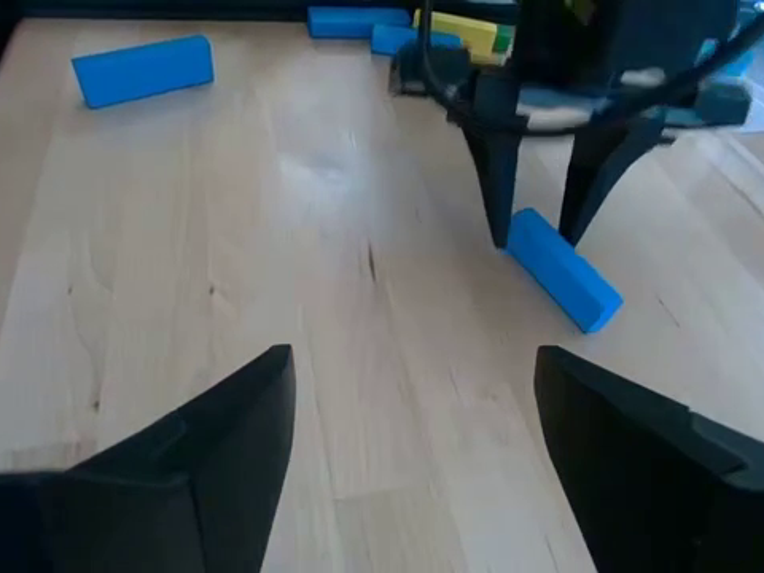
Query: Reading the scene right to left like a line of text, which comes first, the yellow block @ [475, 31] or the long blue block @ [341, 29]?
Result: the yellow block
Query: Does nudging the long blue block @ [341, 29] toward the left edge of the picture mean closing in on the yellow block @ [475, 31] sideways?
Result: no
